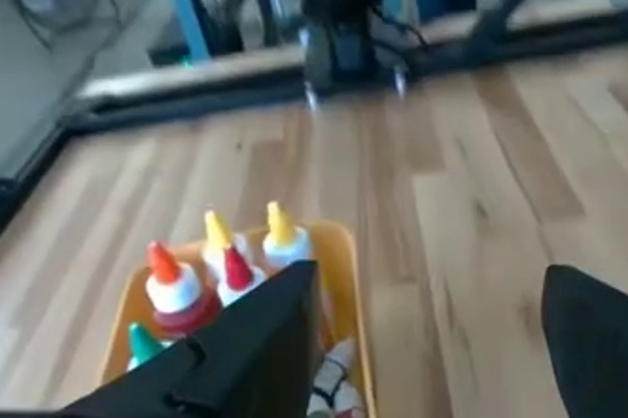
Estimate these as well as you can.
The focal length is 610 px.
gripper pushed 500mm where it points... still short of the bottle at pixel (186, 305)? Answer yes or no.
No.
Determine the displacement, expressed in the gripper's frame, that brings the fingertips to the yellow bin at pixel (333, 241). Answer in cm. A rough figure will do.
left: 4 / down: 11 / forward: 26
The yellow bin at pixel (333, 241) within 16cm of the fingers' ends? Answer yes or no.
No.
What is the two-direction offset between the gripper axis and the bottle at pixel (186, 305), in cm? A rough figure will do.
left: 12 / down: 13
